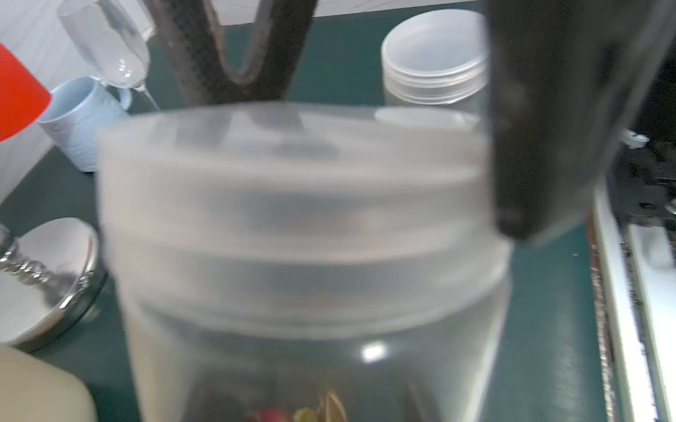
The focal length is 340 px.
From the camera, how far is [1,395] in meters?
0.168

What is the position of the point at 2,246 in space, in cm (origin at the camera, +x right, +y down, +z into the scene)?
(-30.0, 3.0, 27.9)

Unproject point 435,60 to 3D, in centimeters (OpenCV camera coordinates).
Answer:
(4.6, -6.9, 17.3)

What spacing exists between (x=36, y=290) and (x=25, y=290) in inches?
0.58

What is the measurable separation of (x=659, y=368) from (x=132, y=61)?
0.528 meters

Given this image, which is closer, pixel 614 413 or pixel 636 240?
pixel 614 413

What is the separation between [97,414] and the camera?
0.271 m

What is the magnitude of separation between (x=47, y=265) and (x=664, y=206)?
0.568 meters

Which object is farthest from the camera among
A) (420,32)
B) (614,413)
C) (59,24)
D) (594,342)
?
(59,24)

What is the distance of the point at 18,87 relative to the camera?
0.294 metres

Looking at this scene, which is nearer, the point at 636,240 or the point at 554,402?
the point at 554,402

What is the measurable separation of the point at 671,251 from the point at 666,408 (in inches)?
4.35

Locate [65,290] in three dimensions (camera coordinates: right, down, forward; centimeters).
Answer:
(-27.2, 7.4, 31.8)

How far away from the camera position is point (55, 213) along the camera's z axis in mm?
420

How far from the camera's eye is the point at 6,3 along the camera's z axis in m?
0.458

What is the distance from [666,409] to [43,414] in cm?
37.9

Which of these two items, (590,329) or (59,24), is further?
(59,24)

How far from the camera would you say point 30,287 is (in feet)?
1.063

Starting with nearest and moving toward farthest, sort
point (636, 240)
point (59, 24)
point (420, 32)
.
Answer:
point (420, 32) → point (636, 240) → point (59, 24)

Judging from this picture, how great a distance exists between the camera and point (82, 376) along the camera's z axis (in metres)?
0.291

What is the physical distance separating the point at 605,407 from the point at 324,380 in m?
0.235

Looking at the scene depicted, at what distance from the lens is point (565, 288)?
277mm

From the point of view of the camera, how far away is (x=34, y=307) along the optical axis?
12.23 inches
